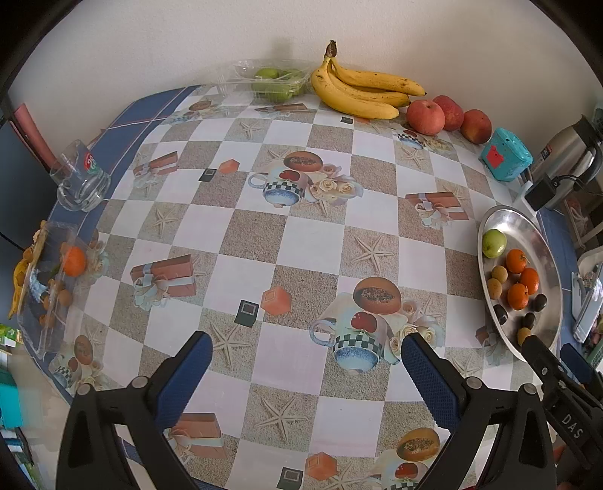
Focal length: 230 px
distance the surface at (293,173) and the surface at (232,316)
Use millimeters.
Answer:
Roughly 196 mm in a straight line.
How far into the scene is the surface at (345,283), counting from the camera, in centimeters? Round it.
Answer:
The surface at (345,283) sits about 24 cm away.
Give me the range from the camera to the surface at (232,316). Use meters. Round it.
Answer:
About 0.22 m from the camera.
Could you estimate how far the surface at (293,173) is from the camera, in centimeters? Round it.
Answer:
It's about 29 cm away.
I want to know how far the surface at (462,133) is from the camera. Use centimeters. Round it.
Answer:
I'd estimate 36 cm.
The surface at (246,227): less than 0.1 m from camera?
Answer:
No.
